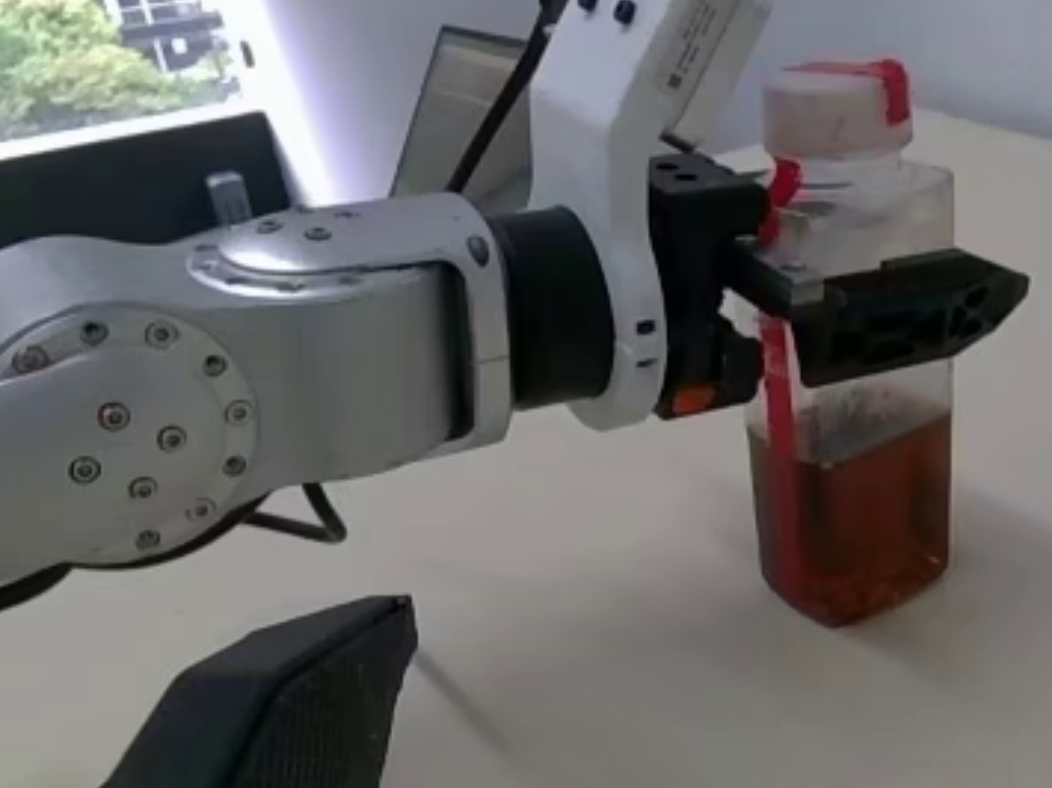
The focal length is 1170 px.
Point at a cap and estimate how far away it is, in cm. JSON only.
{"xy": [828, 108], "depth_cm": 29.4}
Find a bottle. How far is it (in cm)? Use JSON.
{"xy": [846, 454], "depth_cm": 32.8}
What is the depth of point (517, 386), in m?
0.288
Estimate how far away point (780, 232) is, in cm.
30.0
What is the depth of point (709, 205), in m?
0.290
